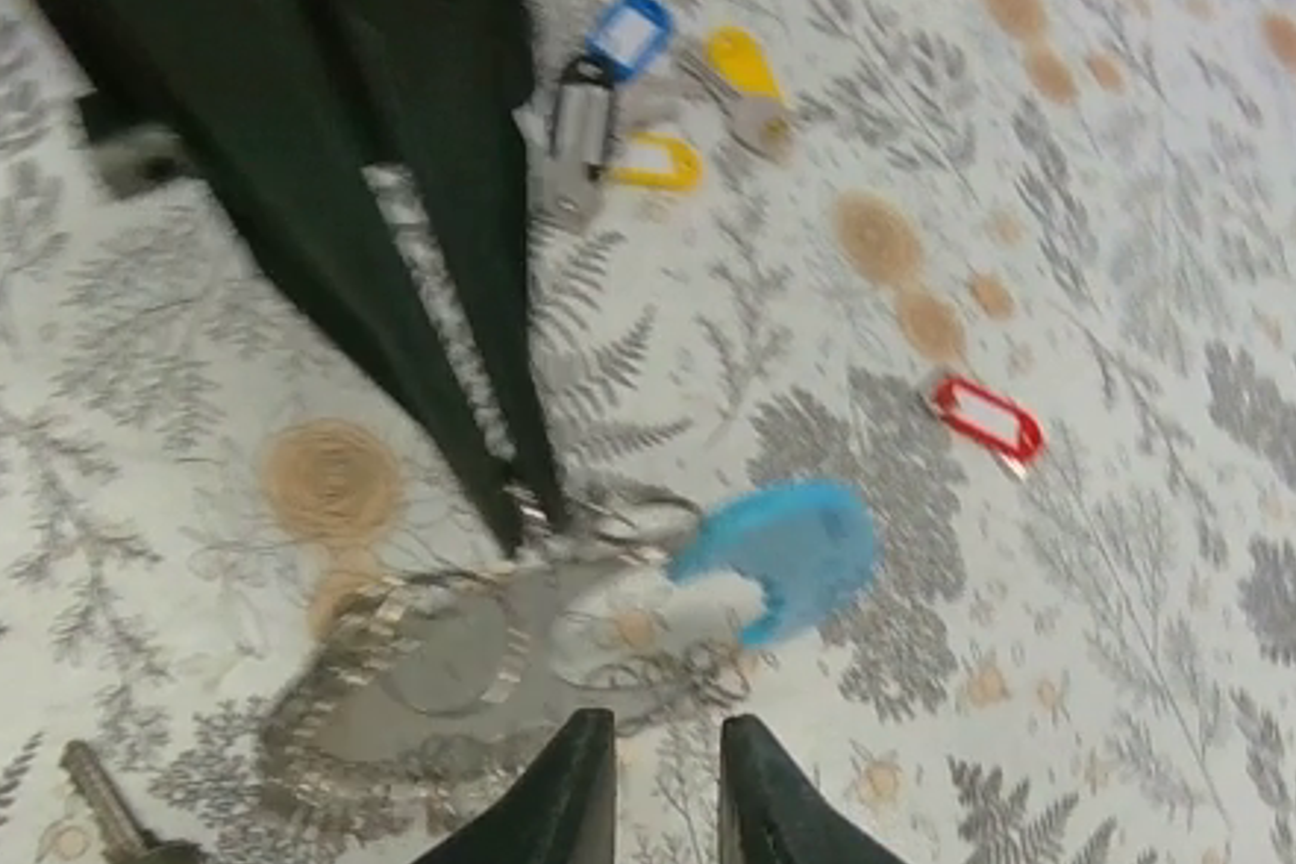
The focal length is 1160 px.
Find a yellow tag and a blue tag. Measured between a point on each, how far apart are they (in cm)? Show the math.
Yellow tag: pixel (742, 63), depth ≈ 44.2 cm
Blue tag: pixel (633, 33), depth ≈ 42.5 cm
Difference across the image ≈ 4.2 cm
Depth difference = 44.2 - 42.5 = 1.7 cm
Straight-line distance = √(difference across the image² + depth difference²) = √(4.2² + 1.7²) = 4.5 cm
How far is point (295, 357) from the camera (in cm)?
33.5
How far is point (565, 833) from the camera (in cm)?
10.2
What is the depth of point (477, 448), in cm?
16.6
